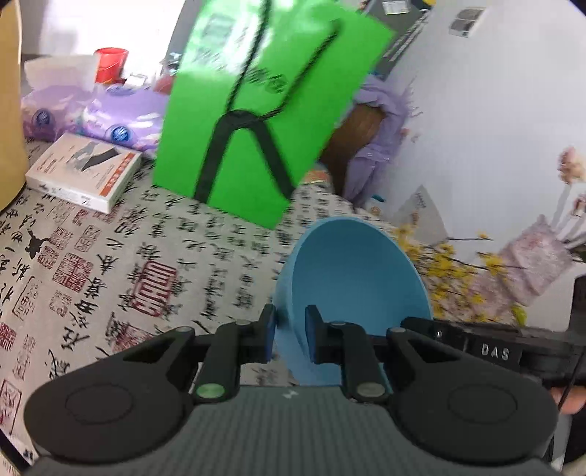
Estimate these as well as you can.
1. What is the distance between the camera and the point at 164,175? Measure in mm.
The depth is 297 millimeters.
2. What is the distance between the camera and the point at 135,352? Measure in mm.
The depth is 71 millimeters.
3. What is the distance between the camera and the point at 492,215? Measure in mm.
The depth is 886 millimeters.
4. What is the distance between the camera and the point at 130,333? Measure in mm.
The depth is 192 millimeters.
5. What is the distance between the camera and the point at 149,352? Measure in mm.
The depth is 75 millimeters.
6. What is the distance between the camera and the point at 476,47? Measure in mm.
The depth is 1091 millimeters.
